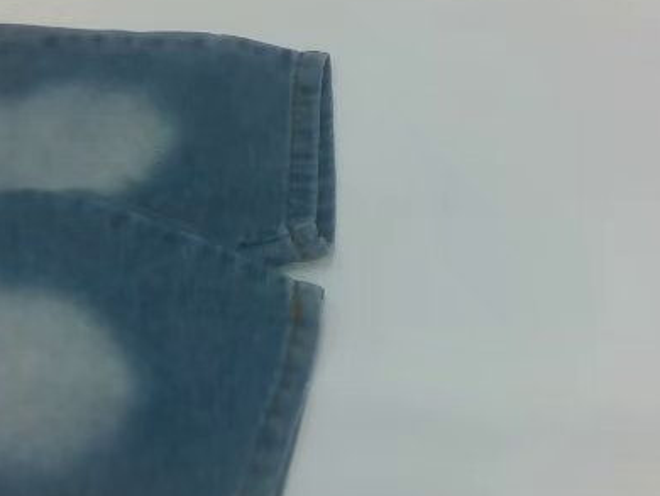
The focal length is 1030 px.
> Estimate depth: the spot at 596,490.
The spot at 596,490 is at a depth of 47.0 cm.
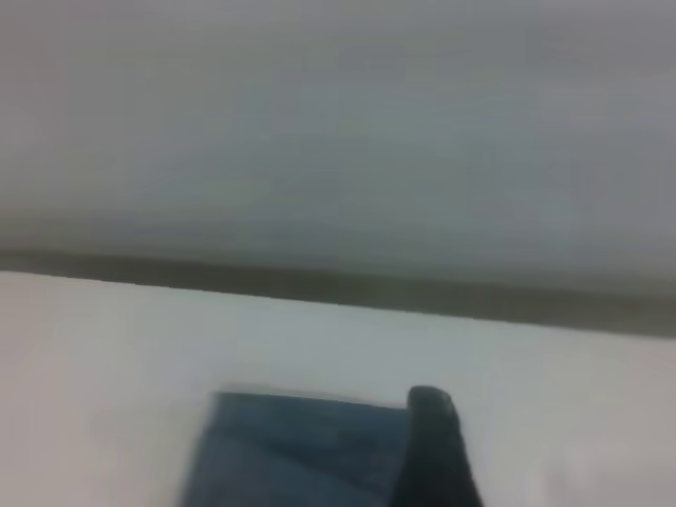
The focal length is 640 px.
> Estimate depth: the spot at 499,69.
The spot at 499,69 is at a depth of 42.4 cm.
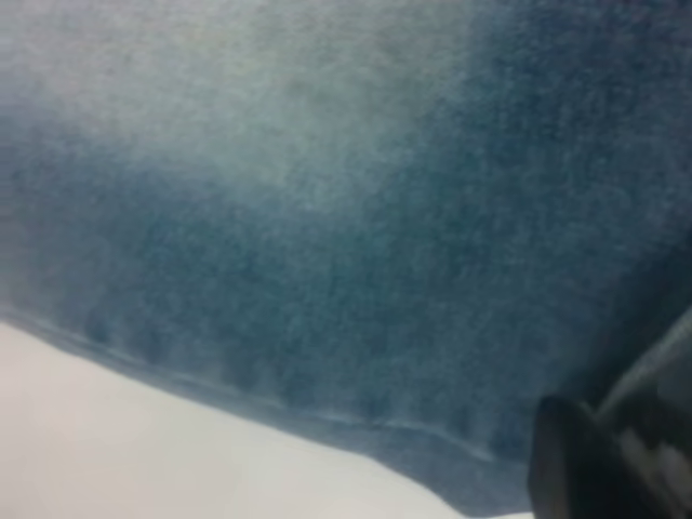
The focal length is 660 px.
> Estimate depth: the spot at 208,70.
The spot at 208,70 is at a depth of 14.8 cm.
